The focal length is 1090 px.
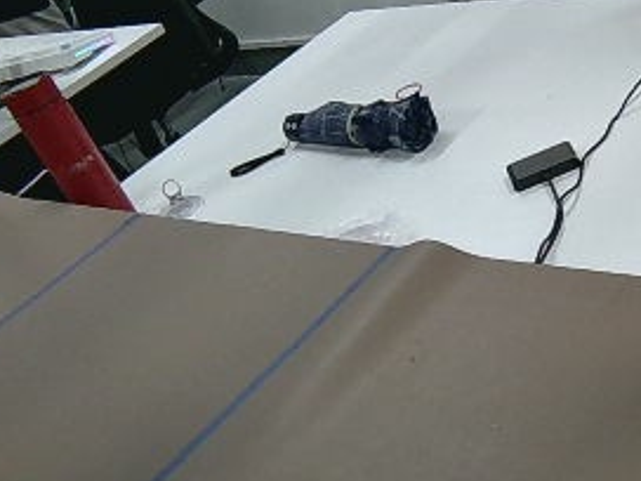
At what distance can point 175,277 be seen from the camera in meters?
1.05

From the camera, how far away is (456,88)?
4.652 ft

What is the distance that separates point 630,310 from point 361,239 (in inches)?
20.24

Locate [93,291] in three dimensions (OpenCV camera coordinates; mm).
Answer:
(-218, 50, 1108)

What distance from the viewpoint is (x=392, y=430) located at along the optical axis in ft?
2.35

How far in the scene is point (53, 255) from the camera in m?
1.24

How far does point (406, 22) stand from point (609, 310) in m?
1.08

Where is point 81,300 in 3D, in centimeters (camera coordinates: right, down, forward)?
(-22.9, 5.9, 110.3)

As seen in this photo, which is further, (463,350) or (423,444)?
(463,350)

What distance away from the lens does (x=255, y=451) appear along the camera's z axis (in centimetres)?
76.4

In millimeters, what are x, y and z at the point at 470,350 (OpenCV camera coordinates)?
(104, 76, 749)

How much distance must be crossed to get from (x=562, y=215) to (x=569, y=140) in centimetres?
15.0

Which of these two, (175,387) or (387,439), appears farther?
(175,387)

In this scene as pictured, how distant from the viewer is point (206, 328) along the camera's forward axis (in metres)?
0.94

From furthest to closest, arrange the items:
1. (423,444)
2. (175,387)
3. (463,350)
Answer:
(175,387) > (463,350) > (423,444)

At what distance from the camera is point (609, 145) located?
3.680 ft

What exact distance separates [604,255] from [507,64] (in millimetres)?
507

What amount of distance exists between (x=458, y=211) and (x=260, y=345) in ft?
1.13

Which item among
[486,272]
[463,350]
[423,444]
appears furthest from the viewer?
[486,272]

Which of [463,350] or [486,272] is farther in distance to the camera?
[486,272]

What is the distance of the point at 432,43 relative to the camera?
5.204ft

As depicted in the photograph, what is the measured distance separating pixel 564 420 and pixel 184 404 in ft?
1.09

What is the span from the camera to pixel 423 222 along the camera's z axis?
1.16 m
